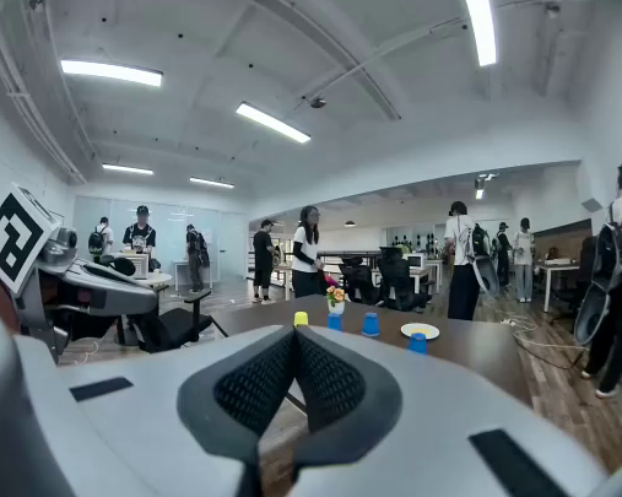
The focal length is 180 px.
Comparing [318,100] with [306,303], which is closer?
[306,303]

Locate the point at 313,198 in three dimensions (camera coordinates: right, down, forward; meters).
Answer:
(0.062, -1.147, 4.111)

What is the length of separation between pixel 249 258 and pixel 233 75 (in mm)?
4923

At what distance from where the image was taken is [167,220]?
428.7 cm

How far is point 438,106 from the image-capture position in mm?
2152

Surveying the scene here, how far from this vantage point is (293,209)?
4616 millimetres

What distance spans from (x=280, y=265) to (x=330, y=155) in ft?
8.468

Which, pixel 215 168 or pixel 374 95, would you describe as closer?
pixel 374 95

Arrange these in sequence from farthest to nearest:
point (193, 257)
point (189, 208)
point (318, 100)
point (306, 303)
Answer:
point (189, 208) > point (193, 257) > point (318, 100) > point (306, 303)

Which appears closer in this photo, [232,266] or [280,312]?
[280,312]

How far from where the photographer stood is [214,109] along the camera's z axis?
101.30 inches

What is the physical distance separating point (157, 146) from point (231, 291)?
4.032 meters

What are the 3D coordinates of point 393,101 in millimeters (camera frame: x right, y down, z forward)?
(1359, -2333, 2340)

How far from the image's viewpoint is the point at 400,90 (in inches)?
82.76

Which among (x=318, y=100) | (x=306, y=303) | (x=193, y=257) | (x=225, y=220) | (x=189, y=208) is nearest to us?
(x=306, y=303)

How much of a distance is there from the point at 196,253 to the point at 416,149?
5.080 metres

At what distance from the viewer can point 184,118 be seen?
263.5cm

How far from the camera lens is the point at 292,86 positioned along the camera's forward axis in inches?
88.82

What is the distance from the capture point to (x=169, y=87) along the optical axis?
1842 millimetres

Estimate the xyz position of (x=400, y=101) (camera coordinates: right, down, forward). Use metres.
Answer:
(1.487, -2.343, 2.326)

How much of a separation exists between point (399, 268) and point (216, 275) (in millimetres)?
4924

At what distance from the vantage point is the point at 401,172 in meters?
2.734

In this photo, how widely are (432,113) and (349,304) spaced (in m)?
3.223
